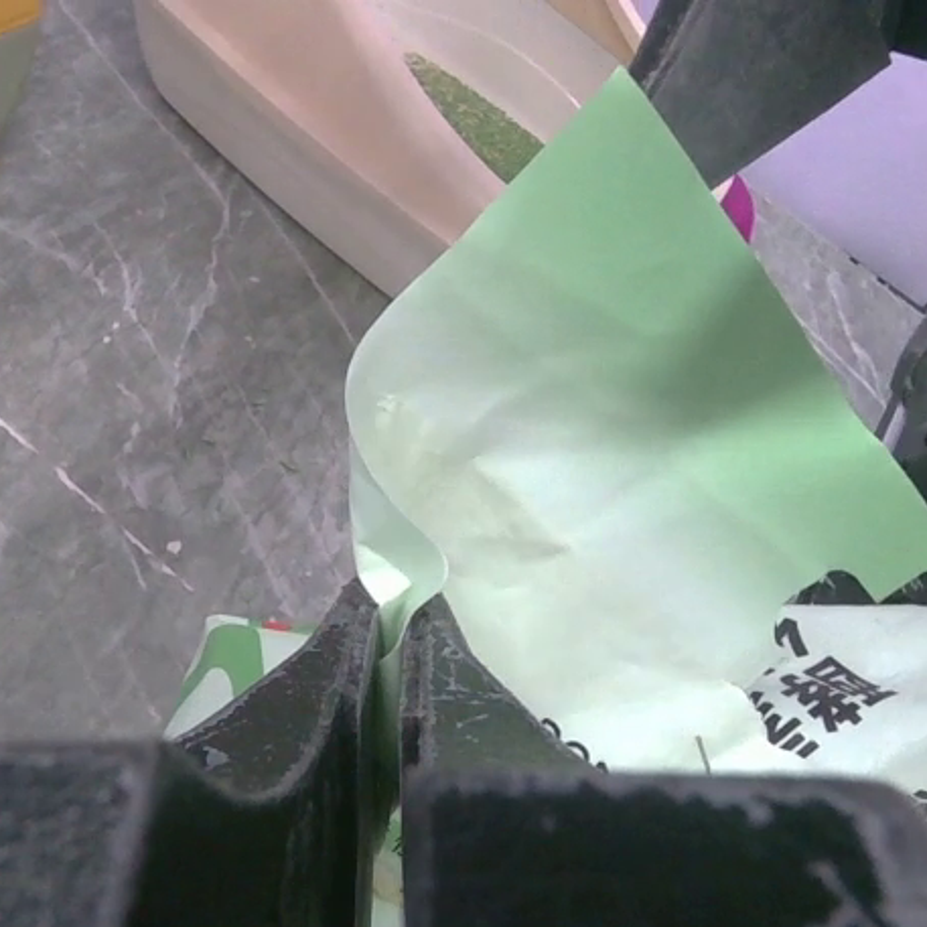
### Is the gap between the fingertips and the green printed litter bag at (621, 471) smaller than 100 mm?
Yes.

